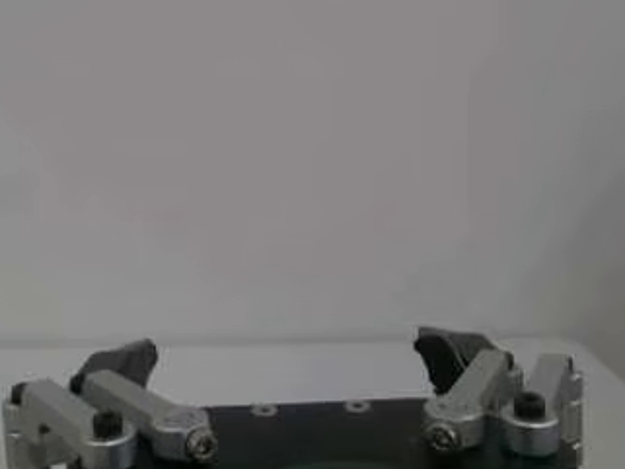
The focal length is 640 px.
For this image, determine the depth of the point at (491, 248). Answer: Around 57.8 centimeters.
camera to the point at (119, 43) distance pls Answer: Around 50.8 centimeters.
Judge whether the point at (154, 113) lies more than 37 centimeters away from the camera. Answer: Yes.
